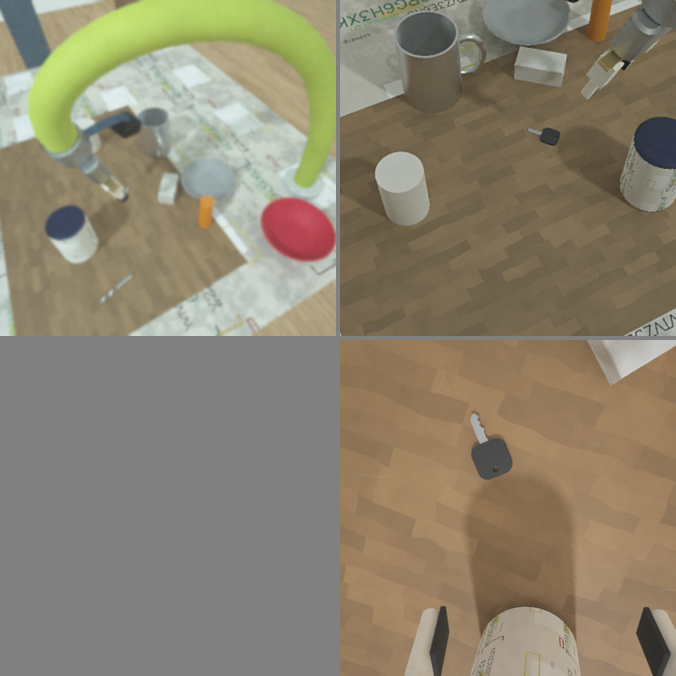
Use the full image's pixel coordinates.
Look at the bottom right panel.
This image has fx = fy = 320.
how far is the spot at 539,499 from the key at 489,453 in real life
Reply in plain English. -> Straight-line distance, the key at 489,453 to the spot at 539,499: 1.8 inches.
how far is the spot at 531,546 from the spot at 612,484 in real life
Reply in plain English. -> Straight-line distance, the spot at 612,484 to the spot at 531,546: 2.8 inches.
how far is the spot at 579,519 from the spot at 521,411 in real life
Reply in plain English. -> Straight-line distance, the spot at 521,411 to the spot at 579,519: 3.3 inches.
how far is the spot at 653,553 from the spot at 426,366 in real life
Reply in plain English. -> Straight-line distance, the spot at 426,366 to the spot at 653,553: 7.9 inches.
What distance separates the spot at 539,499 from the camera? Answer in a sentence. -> The picture puts the spot at 539,499 at a depth of 8.9 inches.
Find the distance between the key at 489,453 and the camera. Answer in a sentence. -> From the lens, the key at 489,453 is about 8.6 inches away.
